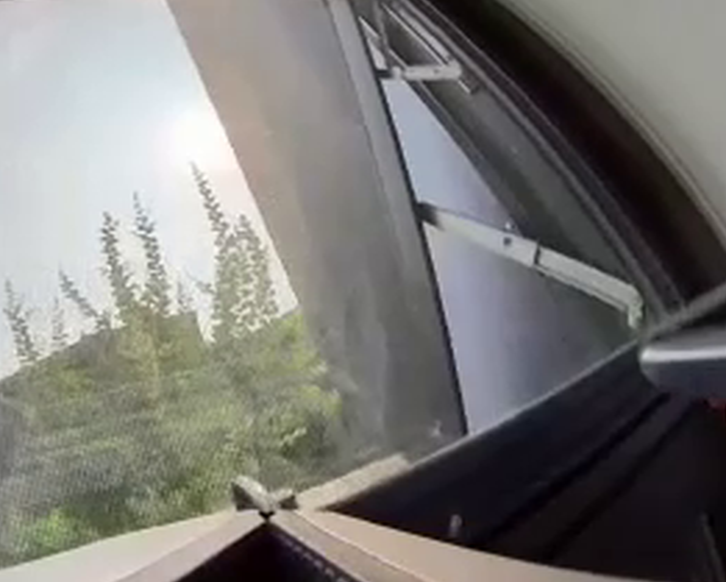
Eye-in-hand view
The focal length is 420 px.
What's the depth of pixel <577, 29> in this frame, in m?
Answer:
About 0.413 metres
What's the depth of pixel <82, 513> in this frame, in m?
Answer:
About 0.364 metres
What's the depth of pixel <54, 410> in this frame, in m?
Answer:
About 0.364 metres
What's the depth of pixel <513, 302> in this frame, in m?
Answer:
About 0.552 metres
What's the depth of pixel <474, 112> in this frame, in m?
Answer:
About 0.516 metres
